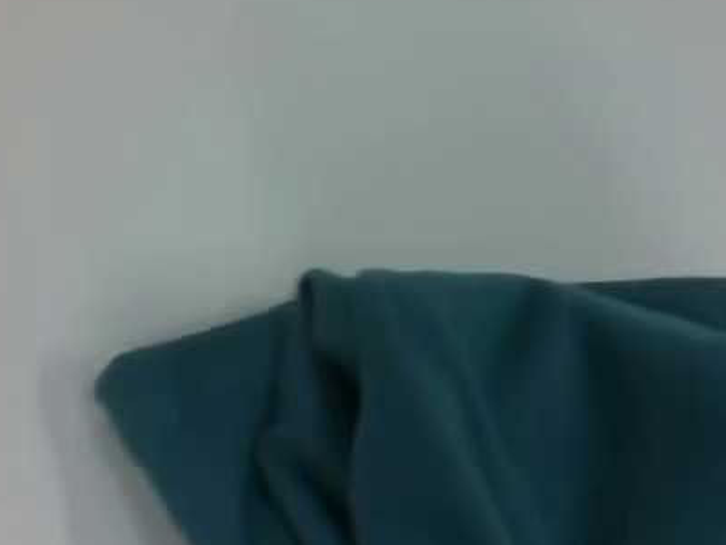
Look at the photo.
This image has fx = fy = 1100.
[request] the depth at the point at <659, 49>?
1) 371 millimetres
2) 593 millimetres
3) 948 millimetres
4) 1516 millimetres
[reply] 1)
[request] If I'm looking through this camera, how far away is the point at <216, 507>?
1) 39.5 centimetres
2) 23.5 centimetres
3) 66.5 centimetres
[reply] 2)
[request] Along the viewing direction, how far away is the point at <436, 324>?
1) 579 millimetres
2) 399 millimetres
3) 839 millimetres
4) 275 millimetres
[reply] 4)
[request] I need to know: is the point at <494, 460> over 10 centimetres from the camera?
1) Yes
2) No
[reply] 1)
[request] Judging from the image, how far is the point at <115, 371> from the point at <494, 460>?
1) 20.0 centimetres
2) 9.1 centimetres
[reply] 2)
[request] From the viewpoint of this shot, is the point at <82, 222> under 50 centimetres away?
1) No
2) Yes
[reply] 2)
